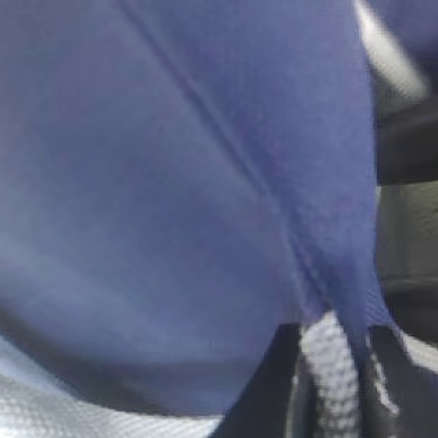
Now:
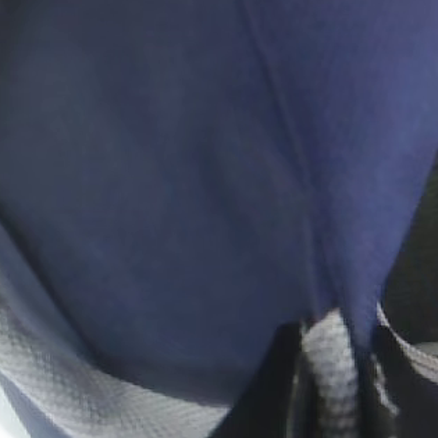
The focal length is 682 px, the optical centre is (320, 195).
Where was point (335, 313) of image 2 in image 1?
moved
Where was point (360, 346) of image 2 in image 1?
on the gripper
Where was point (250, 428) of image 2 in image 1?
on the gripper
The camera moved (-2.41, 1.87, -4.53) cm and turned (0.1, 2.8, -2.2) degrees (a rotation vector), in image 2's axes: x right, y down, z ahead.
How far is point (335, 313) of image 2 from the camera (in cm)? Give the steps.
In image 1: it moved, so can't triangulate
Estimated depth ≈ 9.7 cm
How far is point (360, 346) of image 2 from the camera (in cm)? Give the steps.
In image 1: it moves with the camera, so can't triangulate
Estimated depth ≈ 9.7 cm
